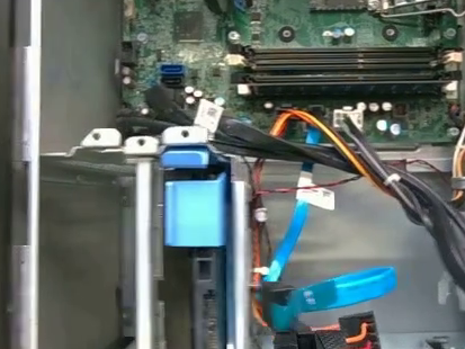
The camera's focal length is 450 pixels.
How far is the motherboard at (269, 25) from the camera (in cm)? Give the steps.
Physical size: about 24.3 cm
Opposite edges: (124, 25), (458, 25)
Apparent size = 458 - 124 = 334 px
Depth = focal length * physical size / apparent size = 450 * 24.3 / 334 = 32.7 cm
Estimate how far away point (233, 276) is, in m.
0.19
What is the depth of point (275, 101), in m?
0.32
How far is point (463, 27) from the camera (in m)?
0.33
